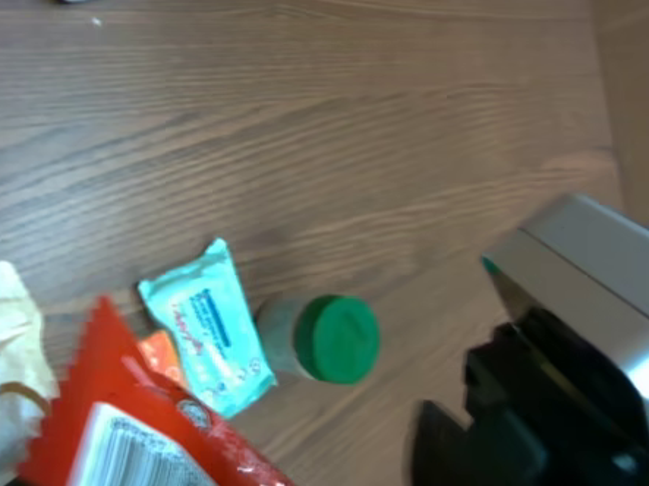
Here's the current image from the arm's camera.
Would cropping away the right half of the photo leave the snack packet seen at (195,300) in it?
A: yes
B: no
A
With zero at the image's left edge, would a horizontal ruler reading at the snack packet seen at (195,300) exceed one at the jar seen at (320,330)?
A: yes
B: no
B
